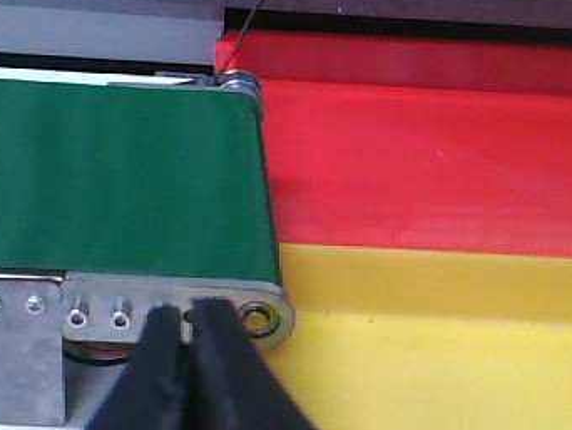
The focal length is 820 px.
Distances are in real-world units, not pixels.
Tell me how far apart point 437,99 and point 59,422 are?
0.368 metres

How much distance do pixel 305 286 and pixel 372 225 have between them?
0.259ft

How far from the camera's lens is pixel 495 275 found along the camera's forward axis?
389 mm

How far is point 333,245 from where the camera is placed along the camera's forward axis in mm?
380

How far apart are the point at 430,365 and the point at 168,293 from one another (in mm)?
134

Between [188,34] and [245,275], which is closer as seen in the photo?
[245,275]

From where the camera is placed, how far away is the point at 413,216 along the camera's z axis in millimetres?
459

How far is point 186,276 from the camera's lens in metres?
0.288

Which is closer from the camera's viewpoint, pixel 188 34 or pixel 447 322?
pixel 447 322

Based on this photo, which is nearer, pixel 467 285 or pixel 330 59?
pixel 467 285

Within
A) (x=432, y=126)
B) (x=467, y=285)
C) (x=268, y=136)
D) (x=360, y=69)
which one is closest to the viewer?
(x=467, y=285)

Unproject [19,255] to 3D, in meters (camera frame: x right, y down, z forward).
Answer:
(-0.094, 0.015, 0.286)

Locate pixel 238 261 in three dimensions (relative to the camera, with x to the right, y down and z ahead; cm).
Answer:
(-1.7, 1.7, 29.9)

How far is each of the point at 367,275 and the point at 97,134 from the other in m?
0.137

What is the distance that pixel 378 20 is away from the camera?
581 millimetres

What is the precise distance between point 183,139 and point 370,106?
230 millimetres

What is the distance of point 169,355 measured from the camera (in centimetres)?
9.6

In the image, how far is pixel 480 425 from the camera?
1.125 feet

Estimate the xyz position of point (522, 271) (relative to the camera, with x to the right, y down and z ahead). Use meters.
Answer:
(0.105, 0.024, 0.391)

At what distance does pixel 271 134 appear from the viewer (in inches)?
20.40

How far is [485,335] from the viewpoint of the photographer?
0.387 m

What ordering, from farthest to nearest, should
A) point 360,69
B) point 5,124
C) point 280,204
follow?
1. point 360,69
2. point 280,204
3. point 5,124

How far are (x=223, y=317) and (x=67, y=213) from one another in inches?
8.48
